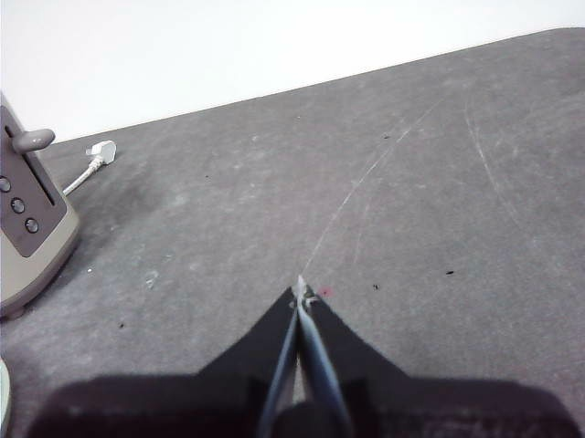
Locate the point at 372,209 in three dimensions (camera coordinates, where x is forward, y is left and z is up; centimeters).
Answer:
(38.0, -6.7, 0.8)

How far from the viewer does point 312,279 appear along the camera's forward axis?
1.048ft

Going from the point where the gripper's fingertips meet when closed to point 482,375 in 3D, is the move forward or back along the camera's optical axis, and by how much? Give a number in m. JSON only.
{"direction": "forward", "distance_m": 0.093}

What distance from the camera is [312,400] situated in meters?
0.105

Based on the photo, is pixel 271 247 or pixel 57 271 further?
pixel 57 271

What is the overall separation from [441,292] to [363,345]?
0.207 metres

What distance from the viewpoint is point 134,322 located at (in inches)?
12.69

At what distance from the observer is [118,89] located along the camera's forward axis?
0.761 meters

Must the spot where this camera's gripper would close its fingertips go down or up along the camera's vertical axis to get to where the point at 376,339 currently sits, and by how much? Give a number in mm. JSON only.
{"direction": "down", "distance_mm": 52}

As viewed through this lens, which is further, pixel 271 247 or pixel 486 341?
pixel 271 247

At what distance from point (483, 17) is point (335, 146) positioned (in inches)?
15.92

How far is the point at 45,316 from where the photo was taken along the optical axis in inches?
13.89

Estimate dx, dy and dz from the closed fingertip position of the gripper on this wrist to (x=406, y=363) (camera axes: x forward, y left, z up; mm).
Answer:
(109, -63, -60)

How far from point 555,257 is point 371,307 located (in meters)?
0.131

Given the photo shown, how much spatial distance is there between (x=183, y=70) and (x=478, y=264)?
633 millimetres

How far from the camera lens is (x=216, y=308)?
0.316 meters

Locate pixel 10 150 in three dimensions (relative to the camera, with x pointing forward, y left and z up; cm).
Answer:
(35.2, 24.6, 5.8)

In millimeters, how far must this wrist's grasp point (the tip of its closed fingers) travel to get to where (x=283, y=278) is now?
195

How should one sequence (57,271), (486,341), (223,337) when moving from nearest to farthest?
(486,341)
(223,337)
(57,271)

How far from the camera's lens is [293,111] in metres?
0.647

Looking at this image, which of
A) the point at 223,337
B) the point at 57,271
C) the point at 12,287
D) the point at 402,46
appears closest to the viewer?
the point at 223,337

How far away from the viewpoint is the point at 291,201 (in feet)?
1.389

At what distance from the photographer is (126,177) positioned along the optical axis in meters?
0.572

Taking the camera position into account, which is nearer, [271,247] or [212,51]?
[271,247]

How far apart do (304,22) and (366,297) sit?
56.4 cm

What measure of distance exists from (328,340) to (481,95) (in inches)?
21.12

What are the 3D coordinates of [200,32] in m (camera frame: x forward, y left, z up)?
(0.708, 0.170, 0.318)
